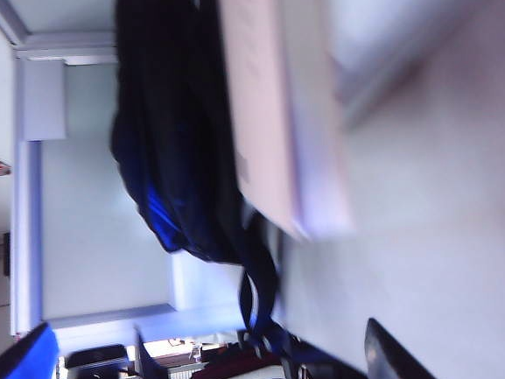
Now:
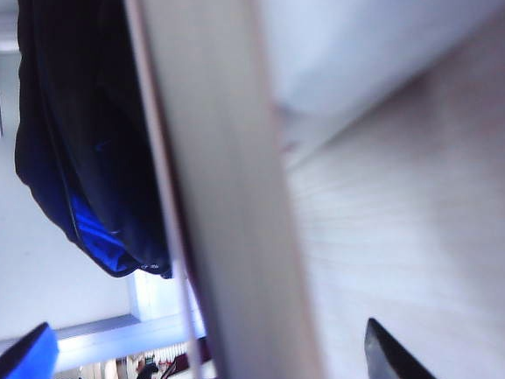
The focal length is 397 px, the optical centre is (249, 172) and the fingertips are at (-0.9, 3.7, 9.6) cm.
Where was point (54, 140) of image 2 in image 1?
[143, 124]
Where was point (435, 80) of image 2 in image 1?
[430, 66]
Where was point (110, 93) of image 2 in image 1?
[192, 87]
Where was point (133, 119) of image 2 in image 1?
[207, 109]
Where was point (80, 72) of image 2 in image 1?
[172, 70]
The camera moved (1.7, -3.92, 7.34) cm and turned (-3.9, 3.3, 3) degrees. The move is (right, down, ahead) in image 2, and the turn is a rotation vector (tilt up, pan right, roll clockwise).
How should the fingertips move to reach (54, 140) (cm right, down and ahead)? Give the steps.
Same point in image 1: (143, 124)
Lens distortion: small
Without the rotation = (143, 124) rotated by (3.9, -3.3, -3) degrees = (114, 102)
Parallax in x = 114 - 54 = 60 px
Pixels from centre = 114 - 249 = -135 px
Depth = (focal length * move right - pixels from centre * move ahead) / parallax = (397 * 1.7 - (-135) * 7.34) / 60 = (674.9 - (-990.9)) / 60 = 1665.8 / 60 = 27.8 cm
Right of the camera: about -13.5 cm
Down from the camera: about -2.2 cm
From the fingertips = (right, down, depth) - fingertips = (-13.5, -2.2, 27.8) - (-0.9, 3.7, 9.6) = (-12.6, -5.9, 18.2) cm
Between the fingers? no
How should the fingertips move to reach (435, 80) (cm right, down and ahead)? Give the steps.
Same point in image 1: (430, 66)
Lens distortion: small
Without the rotation = (430, 66) rotated by (3.9, -3.3, -3) degrees = (400, 31)
Parallax in y = 31 - 80 = -49 px
Pixels from centre = 31 - 172 = -141 px
Depth = (focal length * move down - pixels from centre * move ahead) / parallax = (397 * (-3.92) - (-141) * 7.34) / (-49) = (-1556.24 - (-1034.94)) / (-49) = -521.3 / (-49) = 10.6 cm
Right of the camera = (x - centre x) * depth / focal length = (435 - 249) * 10.6 / 397 = 5.0 cm
Down from the camera = (y - centre y) * depth / focal length = (80 - 172) * 10.6 / 397 = -2.5 cm
From the fingertips = (right, down, depth) - fingertips = (5.0, -2.5, 10.6) - (-0.9, 3.7, 9.6) = (5.9, -6.2, 1.0) cm
Between the fingers? no
